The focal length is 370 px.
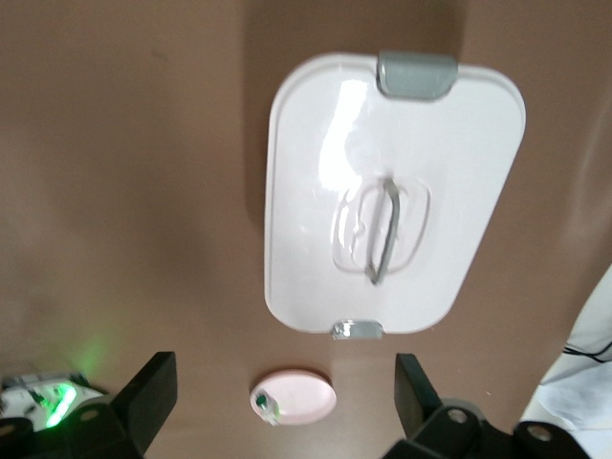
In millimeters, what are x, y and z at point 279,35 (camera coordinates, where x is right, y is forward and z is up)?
(-33, 419, 225)

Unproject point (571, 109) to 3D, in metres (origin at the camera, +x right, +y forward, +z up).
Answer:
(0.346, 0.484, 0.164)

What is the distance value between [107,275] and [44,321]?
0.175 metres

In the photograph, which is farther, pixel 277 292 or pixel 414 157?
pixel 277 292

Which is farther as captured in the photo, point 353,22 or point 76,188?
point 76,188

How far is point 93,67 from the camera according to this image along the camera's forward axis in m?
0.428

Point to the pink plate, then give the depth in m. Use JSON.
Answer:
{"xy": [304, 396], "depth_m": 0.797}

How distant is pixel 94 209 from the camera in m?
0.532

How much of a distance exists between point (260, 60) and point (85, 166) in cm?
27.6

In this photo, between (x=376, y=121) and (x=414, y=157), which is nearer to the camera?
(x=376, y=121)

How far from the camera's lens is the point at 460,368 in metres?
0.792

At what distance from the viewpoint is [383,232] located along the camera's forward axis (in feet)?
1.293

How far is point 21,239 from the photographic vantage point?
0.554 m

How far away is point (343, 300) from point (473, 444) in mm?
353

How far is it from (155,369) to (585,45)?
0.565 metres

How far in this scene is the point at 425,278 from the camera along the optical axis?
1.428ft

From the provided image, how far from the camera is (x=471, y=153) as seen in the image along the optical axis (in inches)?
13.66

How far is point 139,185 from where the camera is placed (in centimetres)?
51.4
